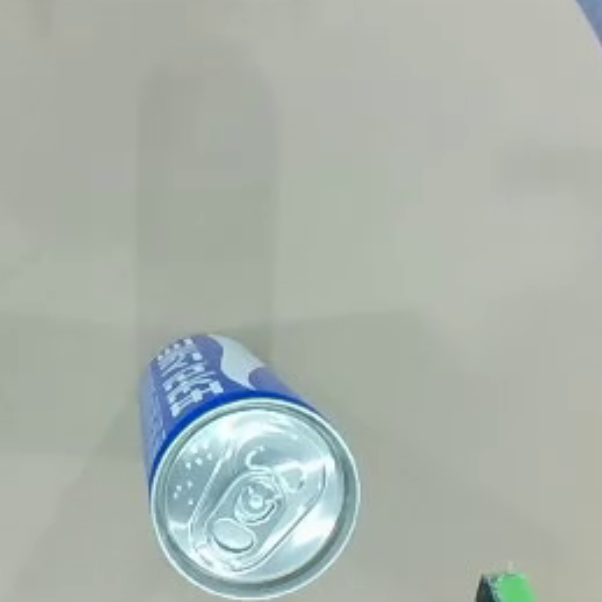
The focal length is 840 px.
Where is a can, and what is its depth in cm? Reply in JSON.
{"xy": [254, 479], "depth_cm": 20.5}
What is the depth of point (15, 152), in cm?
30.3
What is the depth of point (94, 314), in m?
0.32
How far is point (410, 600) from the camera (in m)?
0.36
